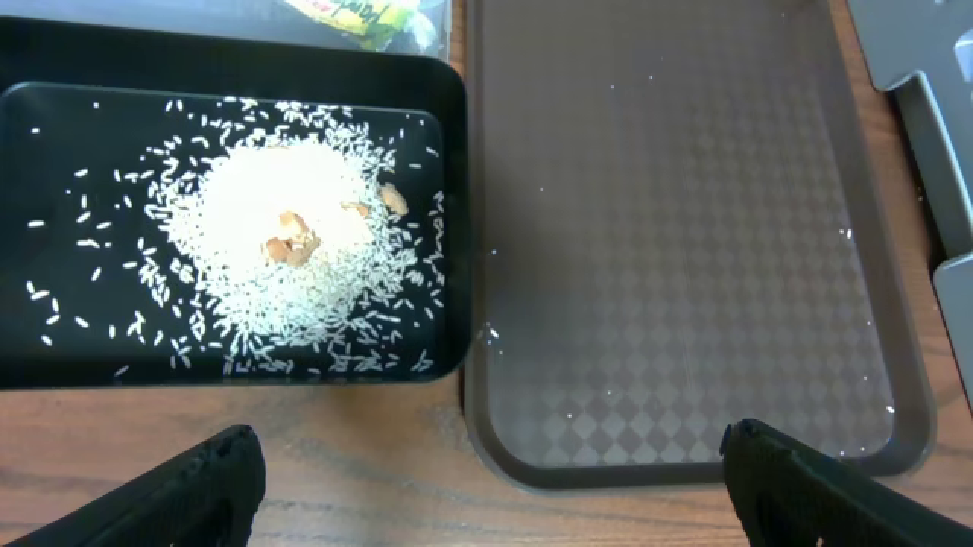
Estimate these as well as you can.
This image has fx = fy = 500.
### What's the straight-line gap from fingertip to the black tray at pixel (79, 90)?
About 13.2 in

